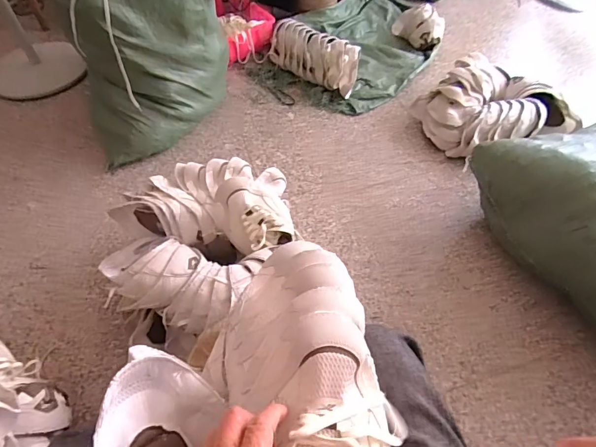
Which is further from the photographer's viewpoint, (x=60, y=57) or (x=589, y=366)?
(x=60, y=57)

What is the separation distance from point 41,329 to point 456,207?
1.149m

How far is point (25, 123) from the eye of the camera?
1.364 meters

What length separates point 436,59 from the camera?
5.423 feet

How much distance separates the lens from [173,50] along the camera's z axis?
3.652 ft

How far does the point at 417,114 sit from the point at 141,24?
915 mm

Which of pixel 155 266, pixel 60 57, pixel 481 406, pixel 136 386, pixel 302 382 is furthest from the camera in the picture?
pixel 60 57

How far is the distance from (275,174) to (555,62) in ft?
5.323

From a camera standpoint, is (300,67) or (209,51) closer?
(209,51)

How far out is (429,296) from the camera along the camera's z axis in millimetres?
1004

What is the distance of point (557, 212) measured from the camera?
2.919 feet

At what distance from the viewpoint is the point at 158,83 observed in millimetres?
1150

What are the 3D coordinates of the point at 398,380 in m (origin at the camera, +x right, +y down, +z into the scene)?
(0.107, 0.168, 0.420)

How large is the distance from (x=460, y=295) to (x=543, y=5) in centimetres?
196.7

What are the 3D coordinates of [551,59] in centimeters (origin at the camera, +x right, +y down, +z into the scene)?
(116.2, -75.1, 180.3)

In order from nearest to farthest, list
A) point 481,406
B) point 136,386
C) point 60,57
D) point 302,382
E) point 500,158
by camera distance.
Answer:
1. point 302,382
2. point 136,386
3. point 481,406
4. point 500,158
5. point 60,57

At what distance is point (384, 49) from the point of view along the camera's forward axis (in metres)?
1.649

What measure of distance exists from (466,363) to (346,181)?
0.615m

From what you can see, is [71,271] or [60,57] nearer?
[71,271]

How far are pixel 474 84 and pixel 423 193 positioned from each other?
457 mm

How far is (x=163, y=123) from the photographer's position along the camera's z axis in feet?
4.041

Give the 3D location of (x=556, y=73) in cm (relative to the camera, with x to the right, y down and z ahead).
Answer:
(112.9, -65.5, 171.8)

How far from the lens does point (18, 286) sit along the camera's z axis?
994 millimetres
